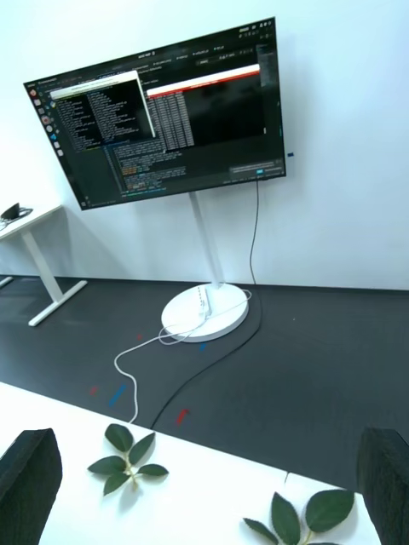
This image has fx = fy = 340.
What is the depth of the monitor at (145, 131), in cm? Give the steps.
Real span ~ 108.5 cm
Edges: (55, 155), (279, 96)
Span in the image = sqrt((279 - 55)**2 + (155 - 96)**2) = 232 px
Depth = focal length * real span / span in the image = 340 * 108.5 / 232 = 159.0 cm
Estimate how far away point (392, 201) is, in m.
1.59
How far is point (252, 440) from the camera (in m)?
1.29
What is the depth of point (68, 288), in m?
2.83
